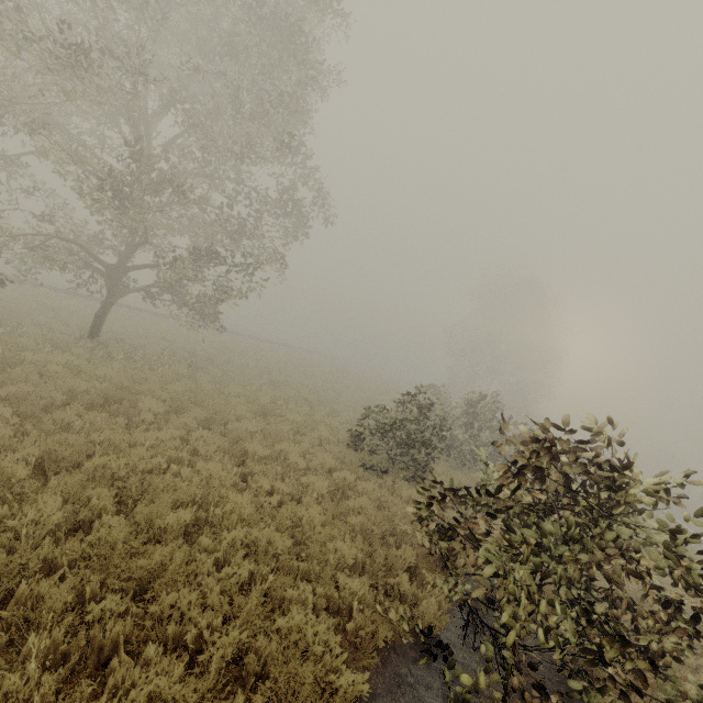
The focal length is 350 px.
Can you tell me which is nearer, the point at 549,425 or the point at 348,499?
the point at 549,425

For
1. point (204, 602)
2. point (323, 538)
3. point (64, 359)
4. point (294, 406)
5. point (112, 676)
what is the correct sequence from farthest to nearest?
point (294, 406), point (64, 359), point (323, 538), point (204, 602), point (112, 676)

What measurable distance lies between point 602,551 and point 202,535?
561 cm

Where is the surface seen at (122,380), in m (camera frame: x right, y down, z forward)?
(-7.03, 0.89, 10.80)

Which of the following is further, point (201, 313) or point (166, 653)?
point (201, 313)

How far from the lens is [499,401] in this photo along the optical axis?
59.0 feet

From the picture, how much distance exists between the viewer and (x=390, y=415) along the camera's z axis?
11.6 m

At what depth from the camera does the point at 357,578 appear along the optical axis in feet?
17.7

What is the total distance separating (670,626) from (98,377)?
14.2 metres

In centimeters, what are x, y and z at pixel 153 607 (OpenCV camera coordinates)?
(-214, 277, 379)

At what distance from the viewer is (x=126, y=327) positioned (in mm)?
21547

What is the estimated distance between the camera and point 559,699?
496cm

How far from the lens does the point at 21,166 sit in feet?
46.5

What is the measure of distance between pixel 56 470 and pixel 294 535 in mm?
4279

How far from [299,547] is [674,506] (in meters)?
27.8

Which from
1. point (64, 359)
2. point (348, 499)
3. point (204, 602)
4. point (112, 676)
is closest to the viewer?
point (112, 676)

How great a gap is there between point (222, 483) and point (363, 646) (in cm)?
401

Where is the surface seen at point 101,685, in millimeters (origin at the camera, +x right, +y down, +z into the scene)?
(-2370, 3172, 3334)

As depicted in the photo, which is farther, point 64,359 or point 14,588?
point 64,359

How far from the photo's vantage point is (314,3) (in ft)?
37.4

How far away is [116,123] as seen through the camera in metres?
14.5

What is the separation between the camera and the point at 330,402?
19.6 m

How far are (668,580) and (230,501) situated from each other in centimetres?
1263
